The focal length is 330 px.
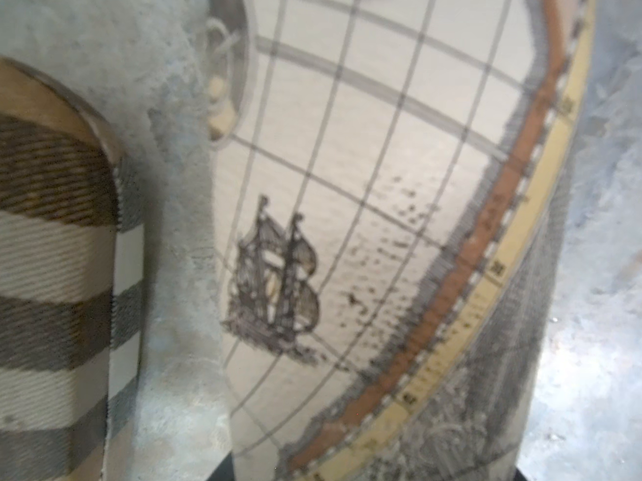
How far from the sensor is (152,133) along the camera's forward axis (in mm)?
91

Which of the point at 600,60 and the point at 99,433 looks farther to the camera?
the point at 99,433

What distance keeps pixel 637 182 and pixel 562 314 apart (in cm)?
3.4

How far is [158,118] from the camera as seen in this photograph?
0.294 feet

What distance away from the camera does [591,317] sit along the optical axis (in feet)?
0.246

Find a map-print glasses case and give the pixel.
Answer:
(365, 200)

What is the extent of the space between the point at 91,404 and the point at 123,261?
0.119 ft

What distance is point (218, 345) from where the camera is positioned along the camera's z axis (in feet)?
0.339

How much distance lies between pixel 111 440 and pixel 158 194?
2.71 inches

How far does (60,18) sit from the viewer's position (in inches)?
3.53

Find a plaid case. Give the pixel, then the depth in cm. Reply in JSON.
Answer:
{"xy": [7, 276], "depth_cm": 7.2}

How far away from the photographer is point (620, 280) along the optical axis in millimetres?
71

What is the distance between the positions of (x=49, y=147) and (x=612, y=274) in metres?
0.123

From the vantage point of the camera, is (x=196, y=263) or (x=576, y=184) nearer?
(x=576, y=184)

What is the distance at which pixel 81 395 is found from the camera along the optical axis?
86mm

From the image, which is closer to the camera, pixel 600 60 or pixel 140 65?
pixel 600 60

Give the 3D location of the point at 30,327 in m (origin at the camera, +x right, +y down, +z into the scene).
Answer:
(-0.059, 0.017, 0.075)

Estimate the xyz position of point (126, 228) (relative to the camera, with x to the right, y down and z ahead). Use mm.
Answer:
(-44, -2, 82)

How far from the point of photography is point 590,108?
65 mm
